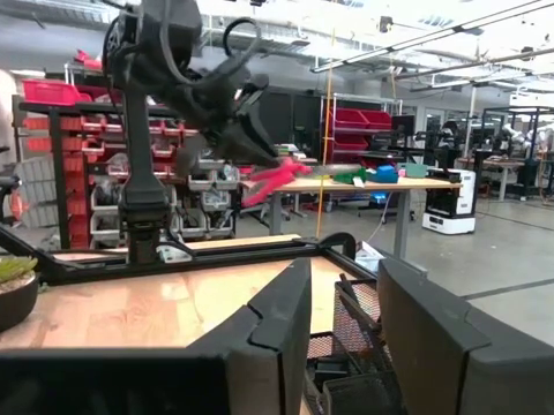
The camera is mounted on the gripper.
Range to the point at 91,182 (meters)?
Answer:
approximately 2.315 meters
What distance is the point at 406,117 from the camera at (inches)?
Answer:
approximately 192.8 inches
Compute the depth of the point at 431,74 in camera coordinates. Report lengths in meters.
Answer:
approximately 5.494 meters
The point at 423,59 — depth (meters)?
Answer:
approximately 5.470 meters
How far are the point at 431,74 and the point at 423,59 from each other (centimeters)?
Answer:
approximately 25.7 centimeters
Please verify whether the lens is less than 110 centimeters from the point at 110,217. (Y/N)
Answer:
N
